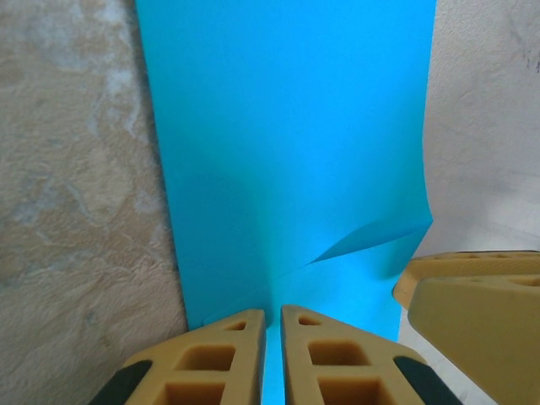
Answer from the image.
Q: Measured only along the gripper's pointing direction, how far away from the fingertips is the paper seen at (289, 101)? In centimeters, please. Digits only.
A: 1.4
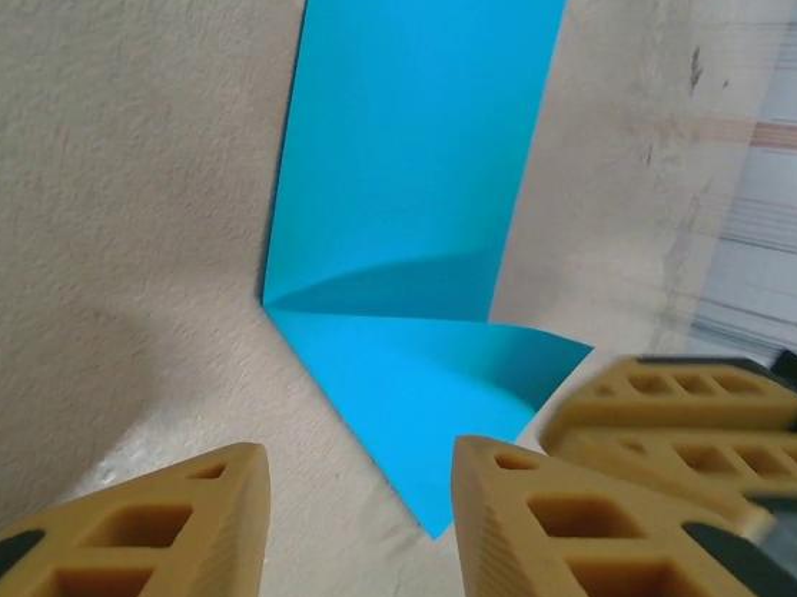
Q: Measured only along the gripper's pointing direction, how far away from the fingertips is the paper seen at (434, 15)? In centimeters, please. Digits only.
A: 6.9
